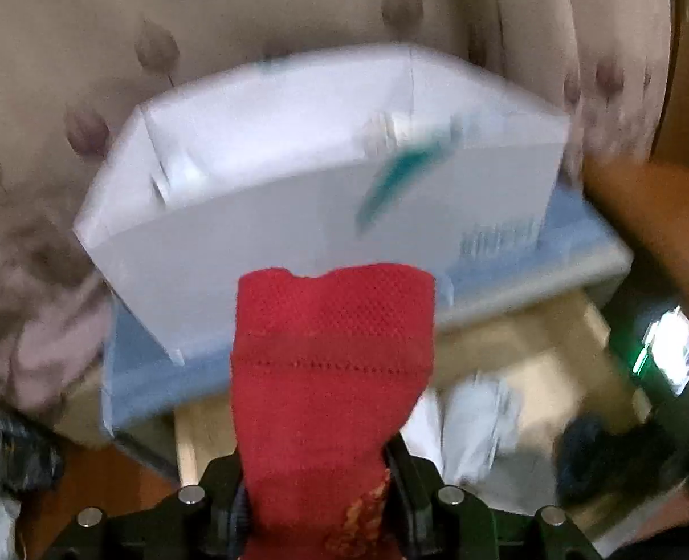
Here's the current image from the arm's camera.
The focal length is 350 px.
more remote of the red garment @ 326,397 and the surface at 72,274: The surface at 72,274.
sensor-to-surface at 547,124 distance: 18.6 centimeters.
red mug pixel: No red mug visible.
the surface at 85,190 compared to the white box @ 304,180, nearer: The white box @ 304,180.
